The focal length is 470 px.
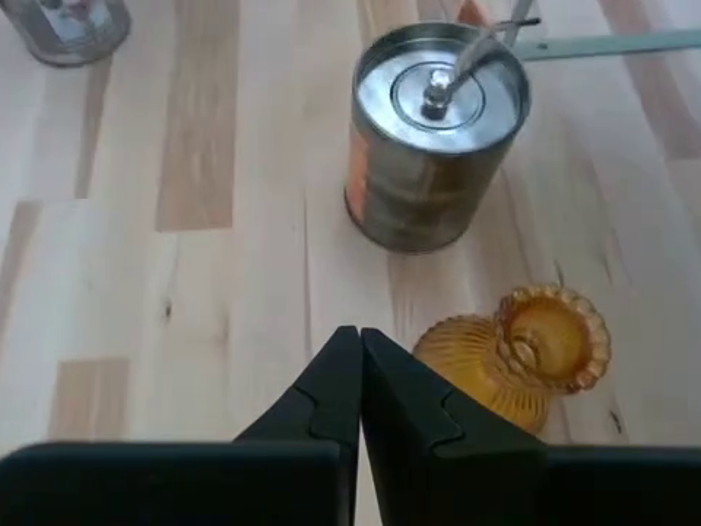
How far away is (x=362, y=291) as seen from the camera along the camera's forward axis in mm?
259

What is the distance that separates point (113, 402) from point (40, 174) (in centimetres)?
15.6

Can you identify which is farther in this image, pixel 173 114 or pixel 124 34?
pixel 124 34

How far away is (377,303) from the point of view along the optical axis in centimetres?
25.7

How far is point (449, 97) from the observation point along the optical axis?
0.663 feet

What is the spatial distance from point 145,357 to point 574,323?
199 mm

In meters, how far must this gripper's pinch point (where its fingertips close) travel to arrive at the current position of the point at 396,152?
0.111

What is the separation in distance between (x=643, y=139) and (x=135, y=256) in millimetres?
318

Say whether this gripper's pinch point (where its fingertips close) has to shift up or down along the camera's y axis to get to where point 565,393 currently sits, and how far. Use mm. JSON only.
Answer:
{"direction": "down", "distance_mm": 23}

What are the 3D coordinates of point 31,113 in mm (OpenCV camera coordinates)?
(-215, -101, 302)

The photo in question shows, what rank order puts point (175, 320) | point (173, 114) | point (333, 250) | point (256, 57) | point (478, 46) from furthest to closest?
point (256, 57), point (173, 114), point (333, 250), point (175, 320), point (478, 46)

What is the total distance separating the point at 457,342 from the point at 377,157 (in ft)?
0.300

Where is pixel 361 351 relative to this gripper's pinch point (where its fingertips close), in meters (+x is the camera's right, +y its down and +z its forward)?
(0.000, -0.002, -0.020)

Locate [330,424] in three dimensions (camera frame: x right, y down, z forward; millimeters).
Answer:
(-3, 21, 63)

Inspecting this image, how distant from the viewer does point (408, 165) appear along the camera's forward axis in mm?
202

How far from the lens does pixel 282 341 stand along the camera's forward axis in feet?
0.807

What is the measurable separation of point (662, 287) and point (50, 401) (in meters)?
0.327

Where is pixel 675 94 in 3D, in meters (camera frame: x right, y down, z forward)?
(0.212, -0.110, 0.325)

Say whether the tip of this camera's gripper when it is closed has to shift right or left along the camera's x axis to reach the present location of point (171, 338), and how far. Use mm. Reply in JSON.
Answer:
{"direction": "left", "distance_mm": 97}

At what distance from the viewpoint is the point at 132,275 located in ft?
0.844

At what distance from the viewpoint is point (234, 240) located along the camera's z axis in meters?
0.269

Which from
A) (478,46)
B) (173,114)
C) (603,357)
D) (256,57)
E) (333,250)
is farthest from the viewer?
(256,57)

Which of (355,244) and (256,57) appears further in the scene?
(256,57)

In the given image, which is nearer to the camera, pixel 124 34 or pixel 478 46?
pixel 478 46

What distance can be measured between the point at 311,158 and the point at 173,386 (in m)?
0.156

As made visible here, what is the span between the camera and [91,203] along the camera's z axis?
0.903 feet

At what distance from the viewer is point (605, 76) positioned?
329 mm
